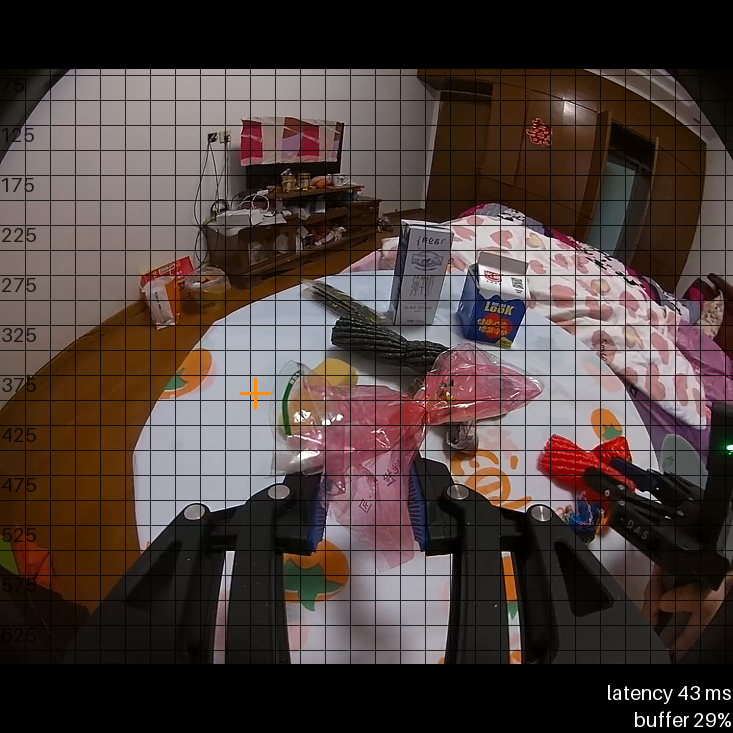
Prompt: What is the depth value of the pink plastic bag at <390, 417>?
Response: 4.0 inches

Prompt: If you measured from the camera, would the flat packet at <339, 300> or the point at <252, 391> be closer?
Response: The point at <252, 391>

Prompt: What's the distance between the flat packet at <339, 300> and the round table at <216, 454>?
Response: 9.1 inches

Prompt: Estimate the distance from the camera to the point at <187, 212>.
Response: 52.7 inches

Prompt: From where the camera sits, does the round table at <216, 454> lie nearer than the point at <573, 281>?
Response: Yep

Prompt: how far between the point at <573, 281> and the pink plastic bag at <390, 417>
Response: 43.1 inches

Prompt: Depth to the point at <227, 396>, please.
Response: 9.4 inches

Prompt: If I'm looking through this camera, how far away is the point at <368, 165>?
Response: 93.9 inches

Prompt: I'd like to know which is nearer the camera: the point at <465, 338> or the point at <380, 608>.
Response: The point at <380, 608>

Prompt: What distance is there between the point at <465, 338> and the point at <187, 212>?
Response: 74.4 inches

